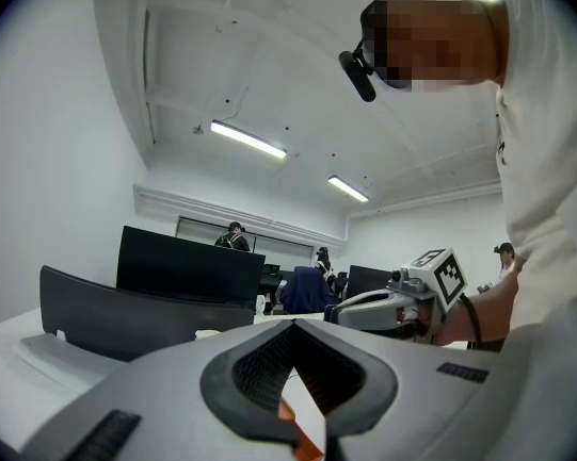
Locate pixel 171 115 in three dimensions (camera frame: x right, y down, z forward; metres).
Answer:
(-2.202, -2.187, 2.280)

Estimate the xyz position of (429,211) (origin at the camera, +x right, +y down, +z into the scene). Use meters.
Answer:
(3.199, -0.470, 2.954)

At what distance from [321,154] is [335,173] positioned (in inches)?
26.85

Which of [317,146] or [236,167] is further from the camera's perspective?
[236,167]

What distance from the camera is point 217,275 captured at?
66.6cm

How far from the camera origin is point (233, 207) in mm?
3128

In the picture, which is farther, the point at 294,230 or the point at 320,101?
the point at 294,230

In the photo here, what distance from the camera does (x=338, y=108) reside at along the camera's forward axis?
2074 millimetres

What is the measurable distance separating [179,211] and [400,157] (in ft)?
15.363

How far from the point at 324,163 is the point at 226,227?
8.832 ft

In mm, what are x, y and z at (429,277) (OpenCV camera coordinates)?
(180, 59, 161)

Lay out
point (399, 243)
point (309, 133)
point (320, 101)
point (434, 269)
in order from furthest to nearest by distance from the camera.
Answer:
point (399, 243) > point (309, 133) > point (320, 101) > point (434, 269)

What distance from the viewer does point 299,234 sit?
4.046m

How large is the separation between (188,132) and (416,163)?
474.8cm

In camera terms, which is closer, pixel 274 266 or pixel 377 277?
pixel 377 277

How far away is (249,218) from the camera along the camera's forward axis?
11.080 ft

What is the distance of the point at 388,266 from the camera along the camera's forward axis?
345.7cm

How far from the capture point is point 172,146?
114.26 inches

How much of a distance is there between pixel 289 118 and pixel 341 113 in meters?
0.861

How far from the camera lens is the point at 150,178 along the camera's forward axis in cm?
266.6

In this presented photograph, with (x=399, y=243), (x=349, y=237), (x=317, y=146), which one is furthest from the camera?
(x=349, y=237)

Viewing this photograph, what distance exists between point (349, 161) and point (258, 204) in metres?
2.253

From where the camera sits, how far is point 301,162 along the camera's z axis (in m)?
3.493
